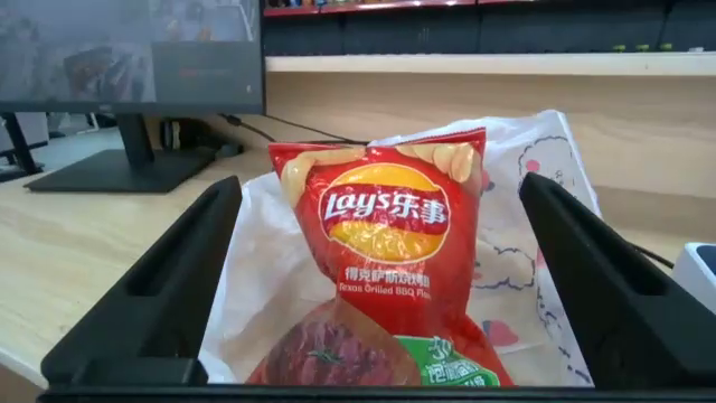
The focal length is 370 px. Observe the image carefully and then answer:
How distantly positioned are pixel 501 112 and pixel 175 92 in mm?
445

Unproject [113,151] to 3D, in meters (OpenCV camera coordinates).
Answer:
(-0.423, -0.085, 0.633)

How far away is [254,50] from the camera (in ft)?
1.603

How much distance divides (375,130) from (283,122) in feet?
0.531

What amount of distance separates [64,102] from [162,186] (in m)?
0.217

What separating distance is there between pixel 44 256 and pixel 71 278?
0.064 m

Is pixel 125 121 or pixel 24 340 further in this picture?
pixel 125 121

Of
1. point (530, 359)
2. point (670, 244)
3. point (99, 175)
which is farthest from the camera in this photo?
point (99, 175)

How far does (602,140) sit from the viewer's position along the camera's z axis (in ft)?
1.457

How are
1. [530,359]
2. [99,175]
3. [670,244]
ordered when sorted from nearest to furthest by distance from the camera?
[530,359]
[670,244]
[99,175]

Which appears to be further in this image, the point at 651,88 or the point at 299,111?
the point at 299,111

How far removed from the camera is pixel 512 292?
0.949 ft

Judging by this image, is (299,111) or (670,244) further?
(299,111)

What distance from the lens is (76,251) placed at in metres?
0.366

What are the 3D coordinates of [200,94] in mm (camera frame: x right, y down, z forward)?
(-216, -146, 505)

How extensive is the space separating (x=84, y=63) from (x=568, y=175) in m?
0.630

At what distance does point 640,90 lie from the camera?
0.408 meters

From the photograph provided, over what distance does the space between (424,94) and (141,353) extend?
487mm

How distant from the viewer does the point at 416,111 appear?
1.690 feet

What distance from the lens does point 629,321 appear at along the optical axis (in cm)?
7.4

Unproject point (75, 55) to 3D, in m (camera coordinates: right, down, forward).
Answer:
(-0.405, -0.209, 0.524)

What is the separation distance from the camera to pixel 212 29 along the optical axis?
49.2 centimetres

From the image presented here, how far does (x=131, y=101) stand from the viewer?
0.522 meters
